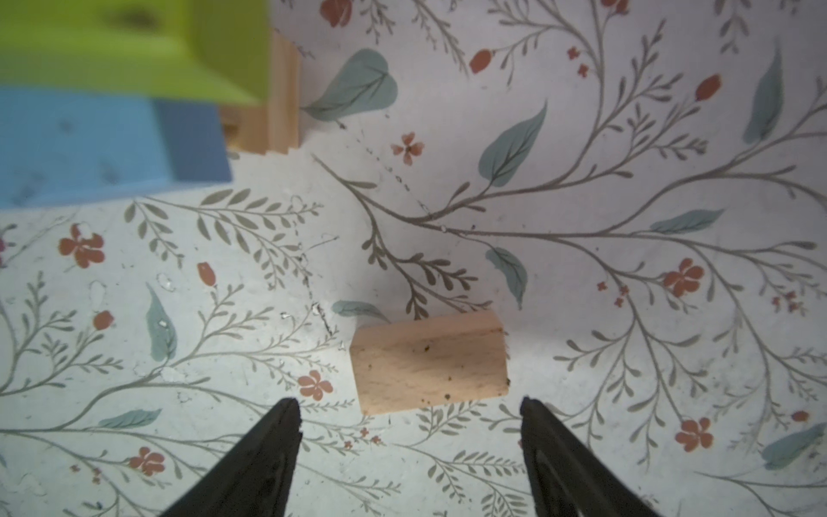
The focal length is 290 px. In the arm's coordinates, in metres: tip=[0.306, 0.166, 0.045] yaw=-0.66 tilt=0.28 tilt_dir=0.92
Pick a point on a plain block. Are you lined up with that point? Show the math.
Plain block: pixel (430, 362)
Going straight down, the gripper lands at: (407, 382)
Offset right in the image ≈ 0.009 m
Offset up in the image ≈ 0.008 m
Image right, in the arm's axes = (cos(yaw), sin(yaw)) = (cos(-0.66), sin(-0.66)) = (0.790, -0.613)
Image up, in the arm's axes = (-sin(yaw), cos(yaw)) = (0.613, 0.790)
Move = offset right × image right + offset up × image up = 0.009 × (0.790, -0.613) + 0.008 × (0.613, 0.790) = (0.012, 0.001) m
New position = tip + move = (0.306, 0.166) + (0.012, 0.001) = (0.318, 0.167) m
Distance to move = √(0.012² + 0.001²) = 0.012 m
Lined up (within 0.02 m)? 0.012 < 0.02, so yes
